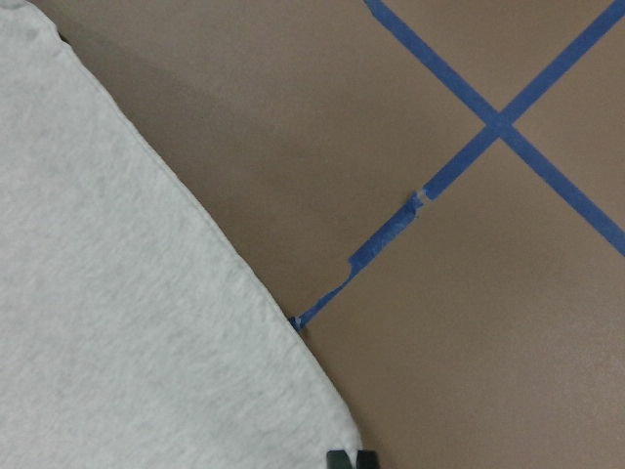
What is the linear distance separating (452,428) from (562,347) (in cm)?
7.7

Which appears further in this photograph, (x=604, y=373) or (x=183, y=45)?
(x=183, y=45)

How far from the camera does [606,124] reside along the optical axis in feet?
0.847

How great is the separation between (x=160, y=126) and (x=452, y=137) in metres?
0.179

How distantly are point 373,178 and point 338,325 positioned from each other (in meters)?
0.090

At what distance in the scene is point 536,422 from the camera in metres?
0.252

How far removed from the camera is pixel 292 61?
0.914 ft

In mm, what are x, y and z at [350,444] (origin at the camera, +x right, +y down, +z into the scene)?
(17, 96, 206)

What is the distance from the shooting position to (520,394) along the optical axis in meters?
0.254

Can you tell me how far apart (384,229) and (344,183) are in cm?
3.6

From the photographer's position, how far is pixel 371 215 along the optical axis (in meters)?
0.267

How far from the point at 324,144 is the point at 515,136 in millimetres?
111

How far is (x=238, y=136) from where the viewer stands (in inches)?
10.94

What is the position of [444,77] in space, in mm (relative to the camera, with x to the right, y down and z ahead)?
(78, -93, 269)

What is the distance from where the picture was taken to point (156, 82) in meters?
0.285

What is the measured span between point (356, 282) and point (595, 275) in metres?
0.134

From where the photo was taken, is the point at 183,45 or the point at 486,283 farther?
the point at 183,45

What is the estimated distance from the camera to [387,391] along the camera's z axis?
0.853ft

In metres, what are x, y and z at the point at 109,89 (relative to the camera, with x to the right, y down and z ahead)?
(-0.130, -0.092, 0.288)

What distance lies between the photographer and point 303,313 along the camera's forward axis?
26.7 centimetres
